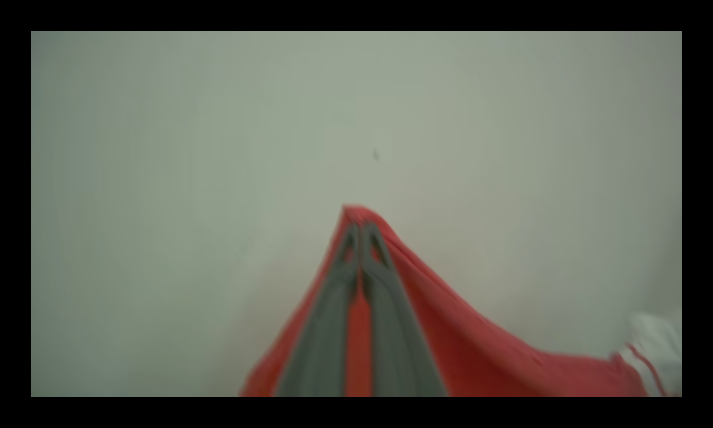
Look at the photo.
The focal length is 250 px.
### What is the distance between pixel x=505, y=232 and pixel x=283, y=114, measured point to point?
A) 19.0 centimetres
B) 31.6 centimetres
B

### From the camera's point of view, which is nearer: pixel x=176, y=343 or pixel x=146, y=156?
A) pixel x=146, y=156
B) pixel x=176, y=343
A

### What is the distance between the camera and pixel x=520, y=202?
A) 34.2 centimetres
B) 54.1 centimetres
A

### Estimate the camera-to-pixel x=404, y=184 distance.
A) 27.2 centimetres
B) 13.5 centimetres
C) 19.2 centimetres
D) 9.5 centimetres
A

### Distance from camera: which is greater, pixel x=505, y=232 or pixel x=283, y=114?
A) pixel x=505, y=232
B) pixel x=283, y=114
A

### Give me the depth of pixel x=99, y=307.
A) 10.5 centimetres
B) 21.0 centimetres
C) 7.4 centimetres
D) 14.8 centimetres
B

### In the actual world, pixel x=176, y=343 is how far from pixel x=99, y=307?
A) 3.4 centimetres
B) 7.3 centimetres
B

